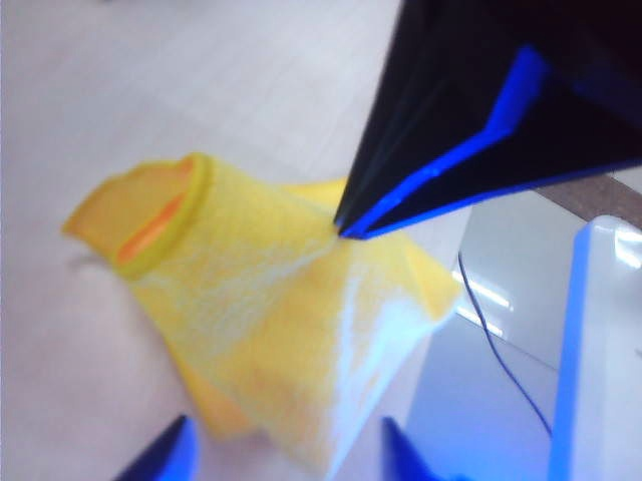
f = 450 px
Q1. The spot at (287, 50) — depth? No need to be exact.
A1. About 38 centimetres.

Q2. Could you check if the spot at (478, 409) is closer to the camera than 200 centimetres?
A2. Yes.

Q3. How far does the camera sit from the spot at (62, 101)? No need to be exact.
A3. About 29 centimetres.

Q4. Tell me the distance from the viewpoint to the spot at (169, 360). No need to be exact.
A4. About 23 centimetres.

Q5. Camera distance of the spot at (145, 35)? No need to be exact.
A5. About 34 centimetres.

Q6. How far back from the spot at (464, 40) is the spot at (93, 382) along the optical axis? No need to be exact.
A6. About 13 centimetres.

